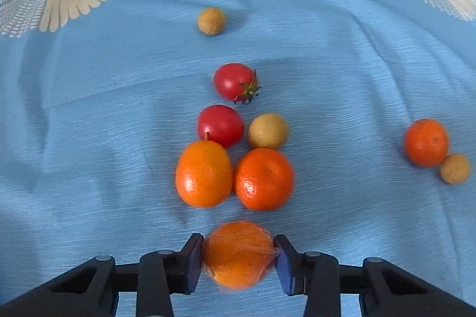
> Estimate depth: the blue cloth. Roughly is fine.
19 centimetres
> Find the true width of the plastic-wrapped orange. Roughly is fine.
4 centimetres
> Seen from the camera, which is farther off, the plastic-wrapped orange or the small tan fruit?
The small tan fruit
